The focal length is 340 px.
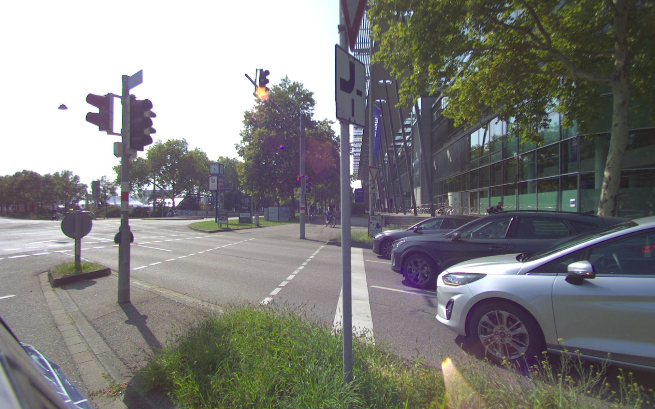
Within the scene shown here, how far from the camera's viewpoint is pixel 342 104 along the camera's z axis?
1934 millimetres

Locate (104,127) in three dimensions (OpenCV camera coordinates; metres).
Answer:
(-3.33, -1.12, 5.19)

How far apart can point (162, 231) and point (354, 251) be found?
53.4ft

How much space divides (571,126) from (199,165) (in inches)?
2930

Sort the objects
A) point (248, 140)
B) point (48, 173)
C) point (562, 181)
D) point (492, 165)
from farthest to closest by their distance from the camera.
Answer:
point (48, 173), point (248, 140), point (492, 165), point (562, 181)

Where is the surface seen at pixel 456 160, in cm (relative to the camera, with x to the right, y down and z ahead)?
(1573, -488, 4004)

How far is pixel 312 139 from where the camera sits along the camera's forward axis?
40862 mm

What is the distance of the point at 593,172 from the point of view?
18133mm

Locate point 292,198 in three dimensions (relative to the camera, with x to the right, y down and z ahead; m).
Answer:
(-3.89, -0.61, 44.75)

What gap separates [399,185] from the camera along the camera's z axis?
144ft

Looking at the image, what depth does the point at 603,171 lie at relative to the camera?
17.8 meters

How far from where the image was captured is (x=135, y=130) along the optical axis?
206 inches

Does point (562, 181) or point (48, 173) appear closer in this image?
point (562, 181)

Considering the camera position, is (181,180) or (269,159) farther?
(181,180)

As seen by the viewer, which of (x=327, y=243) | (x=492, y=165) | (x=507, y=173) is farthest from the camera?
(x=507, y=173)

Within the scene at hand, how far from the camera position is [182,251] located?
12854mm

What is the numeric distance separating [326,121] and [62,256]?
39.7ft

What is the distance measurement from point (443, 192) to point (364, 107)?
46809 mm

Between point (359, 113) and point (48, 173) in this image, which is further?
point (48, 173)

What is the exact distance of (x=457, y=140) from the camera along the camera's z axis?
38872 millimetres

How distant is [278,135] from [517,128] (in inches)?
1070

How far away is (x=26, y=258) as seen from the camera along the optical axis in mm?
10262

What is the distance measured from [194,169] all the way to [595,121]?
71.4m
